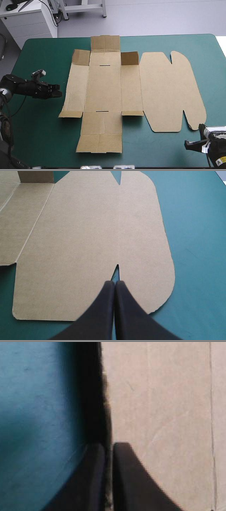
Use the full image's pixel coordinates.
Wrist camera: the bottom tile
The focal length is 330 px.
- Distance of the box seen at (196, 371) relative to the point at (32, 428)? [mm] No need to be exact. Don't use digits.
- One hundred eighteen millimetres
- In this image, which is closer: the point at (194, 471) or the point at (7, 458)?
- The point at (7, 458)
- Need depth of the box seen at (196, 371) from the camera. [mm] No need to be exact. Don't use digits.
- Two hundred nineteen millimetres
- Can you tell how far the point at (155, 486) is from the camera? [mm] No need to be exact. Don't use digits.
- Ninety millimetres
- Quick one: depth of the point at (14, 376)? [mm] No need to be exact. Don't use digits.
- One hundred fifty-two millimetres
